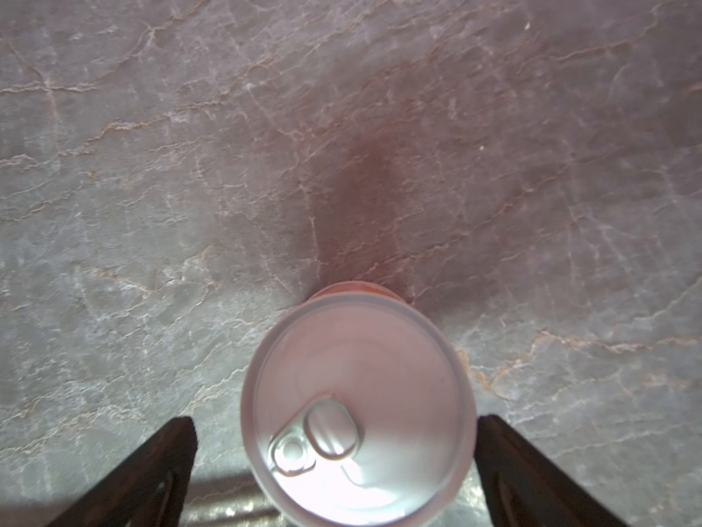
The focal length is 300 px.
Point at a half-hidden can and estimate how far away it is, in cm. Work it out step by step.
Position in the image: (359, 400)
Edges: (274, 327), (441, 509)
Size in pixels = sqrt((441 - 274)^2 + (509 - 327)^2) = 247 px
True size ≈ 7.6 cm
Depth = focal length * true size / size in pixels = 300 * 7.6 / 247 = 9.2 cm
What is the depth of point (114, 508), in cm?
6.6
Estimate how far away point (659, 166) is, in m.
0.147
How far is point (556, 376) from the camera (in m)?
0.149
